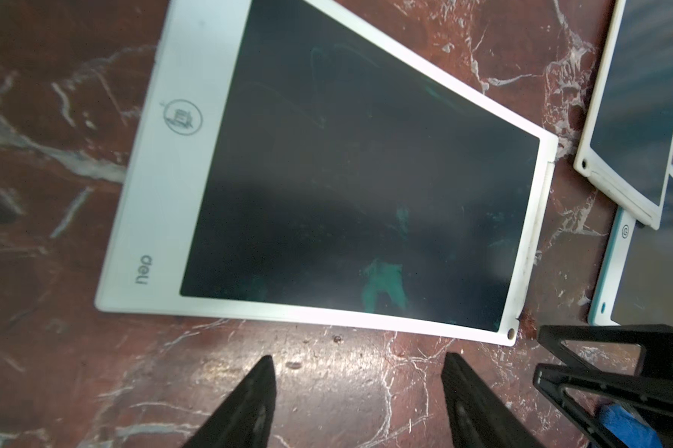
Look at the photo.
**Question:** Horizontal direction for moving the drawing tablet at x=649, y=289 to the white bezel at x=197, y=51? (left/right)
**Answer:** left

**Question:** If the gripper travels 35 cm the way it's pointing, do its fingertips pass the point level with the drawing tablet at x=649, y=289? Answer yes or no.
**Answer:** Yes

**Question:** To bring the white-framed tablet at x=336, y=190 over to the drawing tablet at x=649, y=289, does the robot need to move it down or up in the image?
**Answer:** down

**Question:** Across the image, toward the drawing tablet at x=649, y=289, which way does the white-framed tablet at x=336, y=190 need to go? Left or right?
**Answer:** right

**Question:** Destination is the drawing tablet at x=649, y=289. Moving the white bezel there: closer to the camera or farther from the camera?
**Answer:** farther

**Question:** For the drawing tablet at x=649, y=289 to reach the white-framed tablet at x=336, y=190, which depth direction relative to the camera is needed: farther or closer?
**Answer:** closer

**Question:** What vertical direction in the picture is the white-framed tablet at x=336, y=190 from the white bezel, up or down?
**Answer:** down

